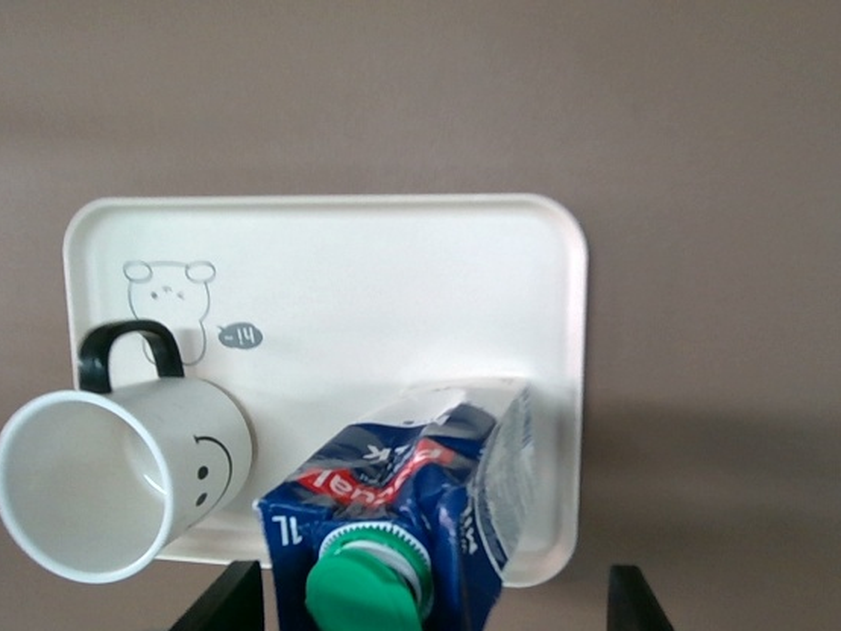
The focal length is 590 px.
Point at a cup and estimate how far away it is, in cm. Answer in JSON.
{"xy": [129, 472], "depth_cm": 35.0}
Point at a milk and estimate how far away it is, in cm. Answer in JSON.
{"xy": [403, 517], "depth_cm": 14.7}
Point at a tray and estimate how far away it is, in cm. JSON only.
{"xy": [372, 258], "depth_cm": 33.3}
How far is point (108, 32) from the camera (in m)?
0.337
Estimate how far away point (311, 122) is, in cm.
32.9
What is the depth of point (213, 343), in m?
0.351
